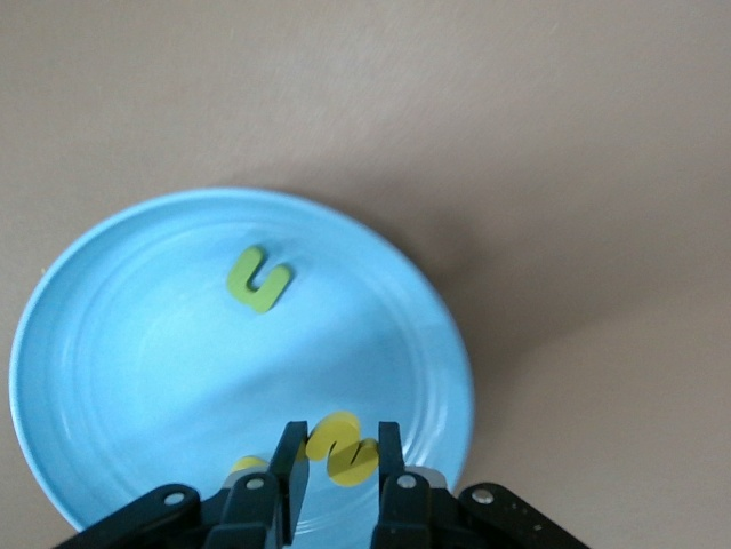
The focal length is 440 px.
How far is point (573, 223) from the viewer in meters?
0.198

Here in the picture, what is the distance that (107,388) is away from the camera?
20.4 cm

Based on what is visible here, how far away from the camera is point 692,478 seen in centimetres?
23.0

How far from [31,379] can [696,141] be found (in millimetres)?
306

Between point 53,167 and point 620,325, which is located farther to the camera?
point 620,325

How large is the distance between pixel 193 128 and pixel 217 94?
1.7cm

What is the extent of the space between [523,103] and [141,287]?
0.183 metres

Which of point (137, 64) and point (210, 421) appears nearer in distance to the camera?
point (137, 64)

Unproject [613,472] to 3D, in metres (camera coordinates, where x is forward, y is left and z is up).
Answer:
(0.228, -0.127, -0.101)

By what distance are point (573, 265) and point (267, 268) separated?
0.139 meters

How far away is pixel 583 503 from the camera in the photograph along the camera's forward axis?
232 mm

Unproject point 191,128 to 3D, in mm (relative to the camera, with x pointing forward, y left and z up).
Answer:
(185, 75, 63)

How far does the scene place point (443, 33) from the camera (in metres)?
0.179

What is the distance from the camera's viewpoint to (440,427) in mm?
201

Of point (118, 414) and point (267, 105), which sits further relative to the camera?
point (118, 414)

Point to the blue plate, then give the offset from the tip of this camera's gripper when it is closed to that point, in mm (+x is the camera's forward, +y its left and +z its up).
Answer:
(126, 342), offset (36, 100, 34)

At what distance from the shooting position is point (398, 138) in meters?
0.188

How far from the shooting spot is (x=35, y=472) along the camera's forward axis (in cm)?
19.3
